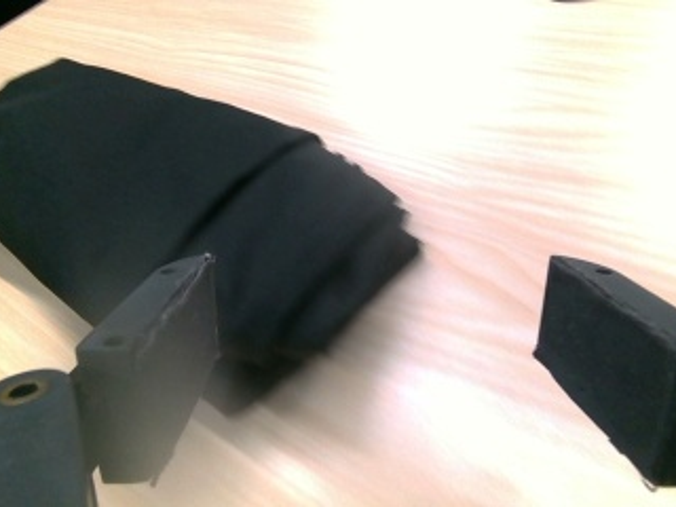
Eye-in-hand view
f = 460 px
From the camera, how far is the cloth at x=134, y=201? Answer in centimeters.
20.4 centimeters
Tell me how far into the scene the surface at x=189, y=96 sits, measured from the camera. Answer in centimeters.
24.3 centimeters
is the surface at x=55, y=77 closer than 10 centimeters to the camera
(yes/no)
no
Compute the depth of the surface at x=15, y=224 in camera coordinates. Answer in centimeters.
22.1 centimeters
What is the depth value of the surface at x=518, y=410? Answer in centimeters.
16.8 centimeters
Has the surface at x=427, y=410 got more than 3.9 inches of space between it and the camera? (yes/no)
yes
